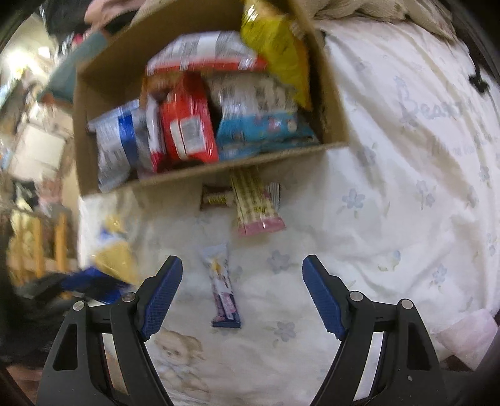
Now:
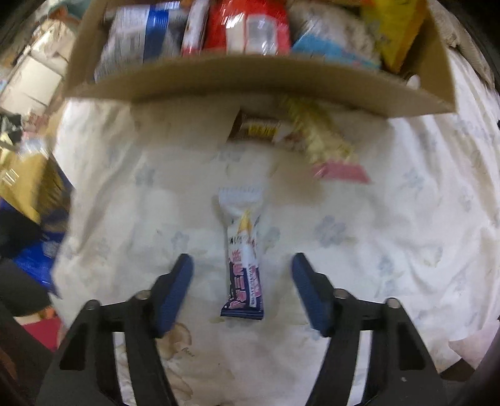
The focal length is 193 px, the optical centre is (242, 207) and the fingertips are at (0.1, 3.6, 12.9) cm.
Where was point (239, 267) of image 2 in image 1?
[216, 294]
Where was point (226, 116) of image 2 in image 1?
[196, 191]
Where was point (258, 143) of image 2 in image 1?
[220, 207]
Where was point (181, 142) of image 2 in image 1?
[172, 214]
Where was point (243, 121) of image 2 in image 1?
[204, 196]
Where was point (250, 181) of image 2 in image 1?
[219, 236]
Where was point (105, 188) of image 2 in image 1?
[128, 254]
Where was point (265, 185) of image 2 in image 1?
[229, 237]
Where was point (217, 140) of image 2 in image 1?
[194, 210]
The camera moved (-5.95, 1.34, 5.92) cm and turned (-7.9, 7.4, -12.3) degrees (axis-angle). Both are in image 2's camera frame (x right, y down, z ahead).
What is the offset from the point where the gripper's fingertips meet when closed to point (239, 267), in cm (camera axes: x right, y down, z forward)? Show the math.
In image 1: (216, 294)
Lens distortion: small
With the camera's turn undone = (216, 294) rotated by (7.9, -7.4, 12.3) degrees = (177, 256)
Disparity in x = 177 − 239 = -62 px
Pixels from centre = 177 − 242 = -65 px
Depth = (focal length × move right − pixels from centre × move ahead) ÷ disparity = (193 × (-5.95) − (-65) × 5.92) ÷ (-62) = (-1148.35 − (-384.8)) ÷ (-62) = -763.55 ÷ (-62) = 12.3 cm
Right of the camera = (x − centre x) × depth ÷ focal length = (239 − 242) × 12.3 ÷ 193 = -0.2 cm
Down from the camera = (y − centre y) × depth ÷ focal length = (267 − 207) × 12.3 ÷ 193 = 3.8 cm
From the fingertips = (right, down, depth) − fingertips = (-0.2, 3.8, 12.3) − (0.1, 3.6, 12.9) = (-0.3, 0.2, -0.6) cm
Between the fingers? yes
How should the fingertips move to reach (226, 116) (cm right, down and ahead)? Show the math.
In image 1: (196, 191)
Lens distortion: small
With the camera's turn undone = (196, 191) rotated by (7.9, -7.4, 12.3) degrees = (175, 150)
Disparity in x = 175 − 226 = -51 px
Pixels from centre = 175 − 242 = -67 px
Depth = (focal length × move right − pixels from centre × move ahead) ÷ disparity = (193 × (-5.95) − (-67) × 5.92) ÷ (-51) = (-1148.35 − (-396.64)) ÷ (-51) = -751.71 ÷ (-51) = 14.7 cm
Right of the camera ≈ -1.3 cm
Down from the camera ≈ -7.5 cm
From the fingertips = (right, down, depth) − fingertips = (-1.3, -7.5, 14.7) − (0.1, 3.6, 12.9) = (-1.4, -11.1, 1.8) cm
Between the fingers? no
